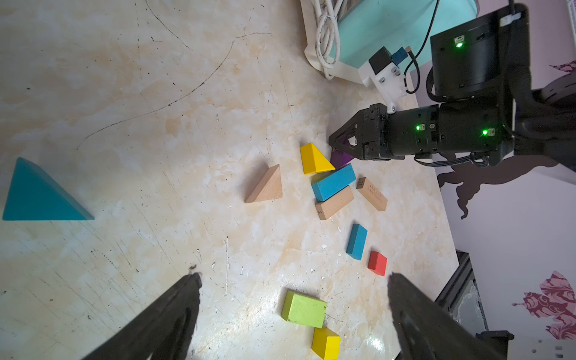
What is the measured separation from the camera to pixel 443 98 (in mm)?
224

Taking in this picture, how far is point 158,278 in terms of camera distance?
193 millimetres

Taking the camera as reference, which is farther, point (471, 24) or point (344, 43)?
point (344, 43)

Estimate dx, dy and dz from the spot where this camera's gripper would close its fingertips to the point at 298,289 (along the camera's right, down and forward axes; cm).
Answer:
(1.2, 10.1, 18.1)

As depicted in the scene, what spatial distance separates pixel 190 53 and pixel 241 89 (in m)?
0.070

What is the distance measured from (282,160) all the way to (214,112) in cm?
10.8

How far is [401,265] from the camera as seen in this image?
421 millimetres

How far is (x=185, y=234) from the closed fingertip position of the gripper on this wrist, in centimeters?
16.0

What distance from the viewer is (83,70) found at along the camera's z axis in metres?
0.186

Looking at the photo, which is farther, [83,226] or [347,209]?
[347,209]

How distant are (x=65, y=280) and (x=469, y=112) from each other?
39.7 cm

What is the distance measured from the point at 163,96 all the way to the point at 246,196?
0.140 meters

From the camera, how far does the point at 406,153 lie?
26.1 cm

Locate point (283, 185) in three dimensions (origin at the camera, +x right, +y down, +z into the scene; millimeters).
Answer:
(-8, 18, 289)

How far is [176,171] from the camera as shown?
0.709ft

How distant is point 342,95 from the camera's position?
39.9 cm

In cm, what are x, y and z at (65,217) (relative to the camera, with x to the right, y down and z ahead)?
(-16.3, 3.1, 14.6)

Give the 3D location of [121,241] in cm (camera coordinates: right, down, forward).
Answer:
(-15.3, 5.9, 18.2)

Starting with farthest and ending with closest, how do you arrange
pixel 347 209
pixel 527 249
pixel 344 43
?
pixel 527 249, pixel 347 209, pixel 344 43

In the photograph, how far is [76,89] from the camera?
181mm

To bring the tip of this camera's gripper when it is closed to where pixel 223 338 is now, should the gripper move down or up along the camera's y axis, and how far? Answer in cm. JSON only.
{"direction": "down", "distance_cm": 11.7}

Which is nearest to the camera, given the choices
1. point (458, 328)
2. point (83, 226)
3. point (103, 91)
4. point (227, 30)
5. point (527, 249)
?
point (458, 328)

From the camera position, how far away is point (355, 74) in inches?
15.16

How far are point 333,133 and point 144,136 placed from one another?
0.266 metres

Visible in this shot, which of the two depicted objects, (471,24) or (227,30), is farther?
(227,30)

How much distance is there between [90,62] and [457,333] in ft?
1.009

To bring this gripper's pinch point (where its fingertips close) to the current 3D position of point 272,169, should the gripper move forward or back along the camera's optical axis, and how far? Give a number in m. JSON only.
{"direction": "forward", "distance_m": 0.167}
